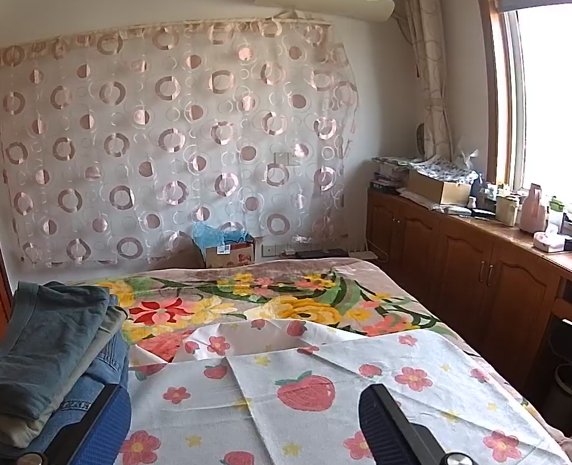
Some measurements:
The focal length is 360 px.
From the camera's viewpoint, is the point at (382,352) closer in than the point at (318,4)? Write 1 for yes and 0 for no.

1

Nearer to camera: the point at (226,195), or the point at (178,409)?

The point at (178,409) is closest.

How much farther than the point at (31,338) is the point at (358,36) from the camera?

I'd say 1.85m.

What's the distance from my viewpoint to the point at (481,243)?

1.52m or so.

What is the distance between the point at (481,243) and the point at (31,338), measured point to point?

Estimated: 1.71m.

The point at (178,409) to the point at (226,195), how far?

It comes to 1.84m.

